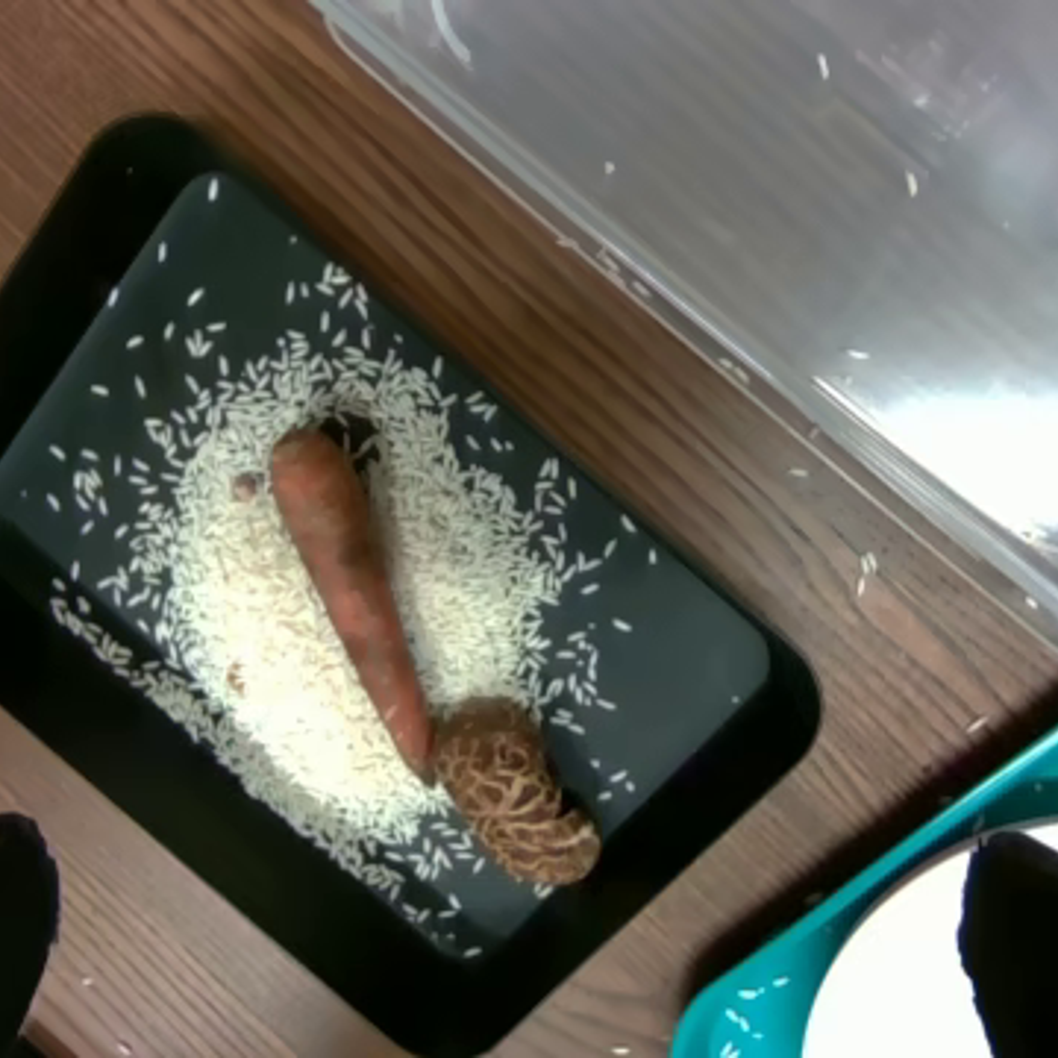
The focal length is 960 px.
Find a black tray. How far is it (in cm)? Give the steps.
Location: (10, 442)
Opposite edges: (126, 816), (496, 394)
Size in pixels = sqrt((496 - 126)**2 + (816 - 394)**2) = 561 px
True size ~ 18.8 cm
Distance = focal length * true size / size in pixels = 960 * 18.8 / 561 = 32.2 cm
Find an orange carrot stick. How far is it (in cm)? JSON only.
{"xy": [354, 601], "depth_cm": 30.2}
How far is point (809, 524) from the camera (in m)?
0.302
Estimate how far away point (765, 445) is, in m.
0.299
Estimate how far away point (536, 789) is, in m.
0.304
